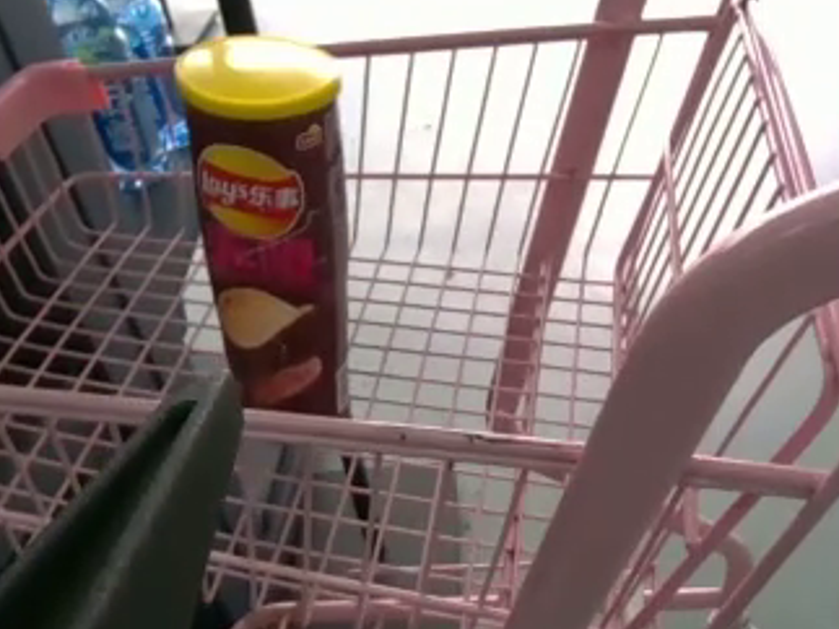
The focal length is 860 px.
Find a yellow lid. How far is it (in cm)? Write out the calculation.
Pixel: (248, 76)
Edge pixels: (177, 77), (338, 77)
Span in the image = 338 - 177 = 161 px
Real span ≈ 6.4 cm
Distance from the camera = focal length * real span / span in the image = 860 * 6.4 / 161 = 34.2 cm
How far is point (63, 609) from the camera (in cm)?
9.1
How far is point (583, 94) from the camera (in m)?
0.55
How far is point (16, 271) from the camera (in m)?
0.55
